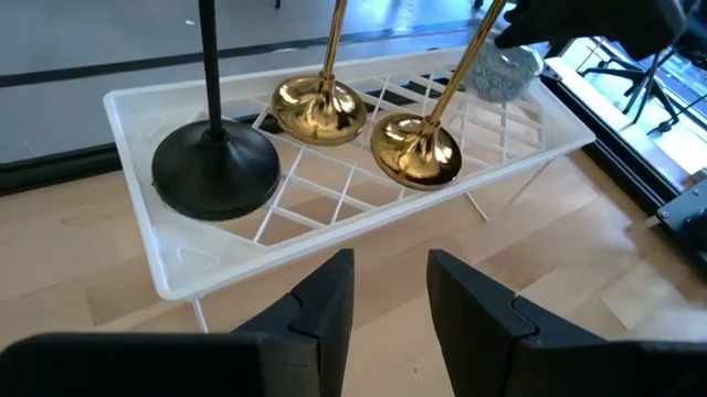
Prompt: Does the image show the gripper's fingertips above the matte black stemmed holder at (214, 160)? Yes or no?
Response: No

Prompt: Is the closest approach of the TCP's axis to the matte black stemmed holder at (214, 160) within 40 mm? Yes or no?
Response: No

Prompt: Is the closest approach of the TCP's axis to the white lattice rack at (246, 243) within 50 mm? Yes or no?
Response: No

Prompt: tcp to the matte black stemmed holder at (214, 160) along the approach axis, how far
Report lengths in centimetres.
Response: 8.5 cm

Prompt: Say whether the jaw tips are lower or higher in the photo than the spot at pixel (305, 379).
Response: Higher

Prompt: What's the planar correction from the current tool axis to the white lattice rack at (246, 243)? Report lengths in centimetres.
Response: 6.8 cm left / 2.8 cm down

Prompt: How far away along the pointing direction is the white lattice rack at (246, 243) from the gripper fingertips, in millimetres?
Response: 71 mm

